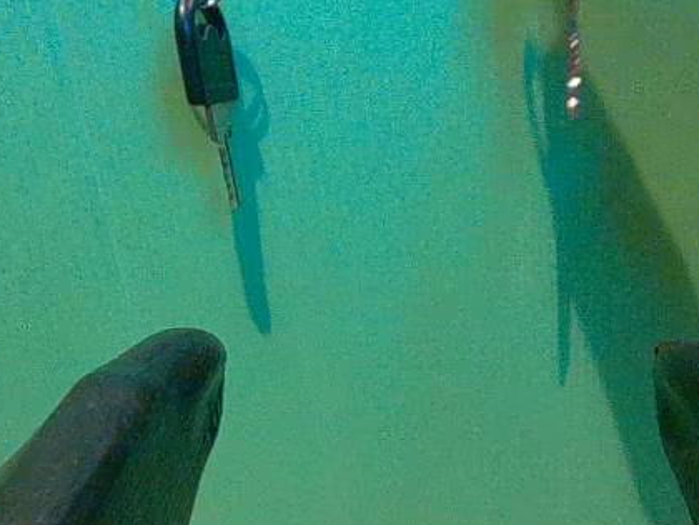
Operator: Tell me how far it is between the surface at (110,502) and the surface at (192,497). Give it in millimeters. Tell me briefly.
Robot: It's about 29mm.
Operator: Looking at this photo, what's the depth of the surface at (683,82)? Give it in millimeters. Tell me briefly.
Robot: Close to 196mm.
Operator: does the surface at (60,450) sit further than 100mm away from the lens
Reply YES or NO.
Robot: NO.
